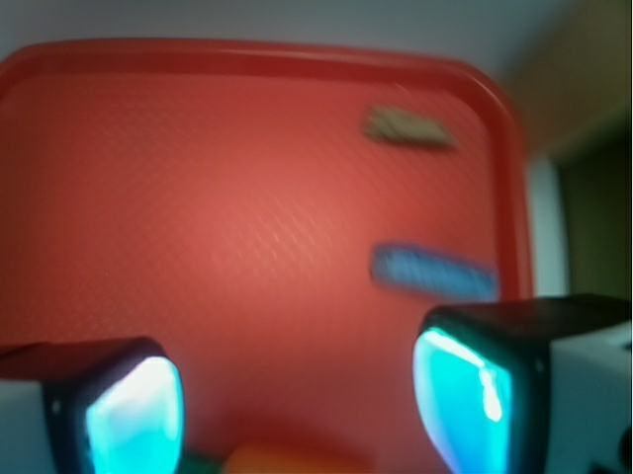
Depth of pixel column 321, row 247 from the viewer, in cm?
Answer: 22.5 cm.
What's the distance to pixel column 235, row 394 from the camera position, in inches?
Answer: 8.0 in.
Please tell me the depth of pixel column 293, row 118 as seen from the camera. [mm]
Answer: 241 mm.
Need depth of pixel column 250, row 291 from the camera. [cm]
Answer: 21.8 cm.
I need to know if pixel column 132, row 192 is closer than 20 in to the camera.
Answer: Yes.
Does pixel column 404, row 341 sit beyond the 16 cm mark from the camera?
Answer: Yes.
